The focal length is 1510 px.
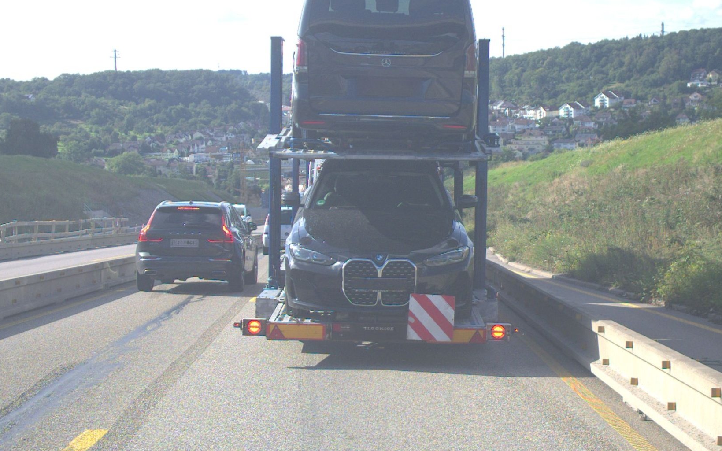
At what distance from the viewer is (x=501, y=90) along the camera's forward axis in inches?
682

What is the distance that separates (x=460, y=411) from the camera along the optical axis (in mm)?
11157

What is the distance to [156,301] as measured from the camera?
24.0 metres

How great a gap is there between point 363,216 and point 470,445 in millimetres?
5324

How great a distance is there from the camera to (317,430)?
1031 cm

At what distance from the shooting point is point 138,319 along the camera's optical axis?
19.9m

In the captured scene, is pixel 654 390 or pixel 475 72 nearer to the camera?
pixel 654 390

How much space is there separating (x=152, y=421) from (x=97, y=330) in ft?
25.8

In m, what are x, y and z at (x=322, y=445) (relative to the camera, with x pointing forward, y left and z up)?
(9.64, 0.25, -1.40)

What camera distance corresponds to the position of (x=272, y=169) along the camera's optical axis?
14337 mm

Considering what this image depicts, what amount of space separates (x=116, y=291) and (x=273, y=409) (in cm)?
1547

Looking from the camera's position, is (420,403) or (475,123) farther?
(475,123)

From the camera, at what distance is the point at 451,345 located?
13800 mm

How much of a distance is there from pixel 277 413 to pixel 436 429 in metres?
1.33

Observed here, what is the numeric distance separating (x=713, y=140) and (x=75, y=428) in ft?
220

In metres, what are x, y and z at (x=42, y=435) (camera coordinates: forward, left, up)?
(9.90, 2.09, -1.37)

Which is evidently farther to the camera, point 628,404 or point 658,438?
point 628,404

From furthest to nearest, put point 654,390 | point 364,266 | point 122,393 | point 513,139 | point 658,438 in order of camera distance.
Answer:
point 513,139 → point 364,266 → point 122,393 → point 654,390 → point 658,438

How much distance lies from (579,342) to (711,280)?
689 cm

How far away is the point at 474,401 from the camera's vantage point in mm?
11813

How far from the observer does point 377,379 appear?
13.4 meters

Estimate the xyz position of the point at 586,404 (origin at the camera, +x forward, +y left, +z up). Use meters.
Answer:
(11.77, -1.76, -1.39)

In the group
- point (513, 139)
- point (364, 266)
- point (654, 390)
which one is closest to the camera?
point (654, 390)
